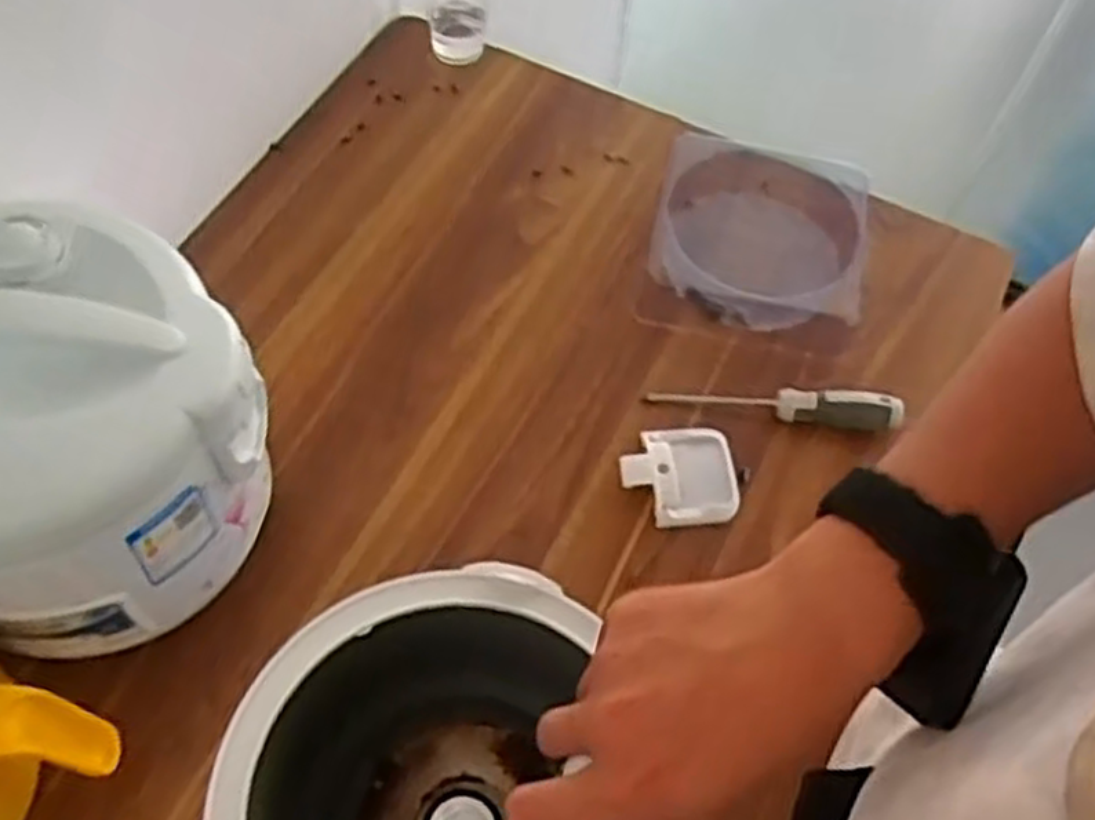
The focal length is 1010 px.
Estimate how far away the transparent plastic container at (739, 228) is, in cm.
81.8
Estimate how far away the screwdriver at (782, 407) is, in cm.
73.9
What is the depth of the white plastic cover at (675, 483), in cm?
71.1
